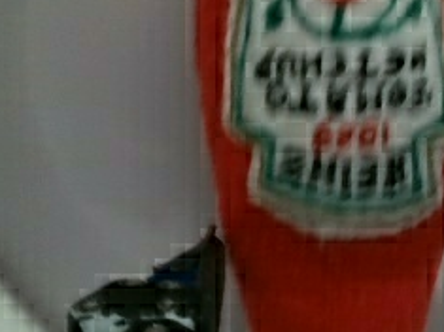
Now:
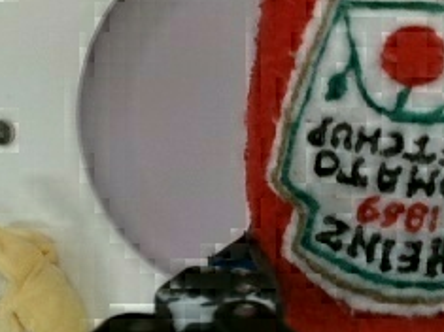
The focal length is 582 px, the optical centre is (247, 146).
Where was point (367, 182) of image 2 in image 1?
moved
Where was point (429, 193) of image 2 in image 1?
moved
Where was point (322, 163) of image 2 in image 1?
moved
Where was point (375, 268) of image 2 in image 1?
moved
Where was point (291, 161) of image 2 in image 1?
moved
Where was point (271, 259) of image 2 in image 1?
on the gripper
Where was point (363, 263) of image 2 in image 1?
moved
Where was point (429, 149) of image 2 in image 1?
moved
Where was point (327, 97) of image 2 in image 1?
moved
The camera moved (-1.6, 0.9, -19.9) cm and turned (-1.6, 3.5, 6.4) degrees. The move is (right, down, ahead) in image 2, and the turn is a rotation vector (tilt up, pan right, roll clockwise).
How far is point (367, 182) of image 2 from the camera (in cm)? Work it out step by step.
Match in image 1: it moved, so can't triangulate
Depth by eye ~ 13.4 cm
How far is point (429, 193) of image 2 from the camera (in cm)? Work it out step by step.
Match in image 1: it moved, so can't triangulate
Depth by eye ~ 13.4 cm
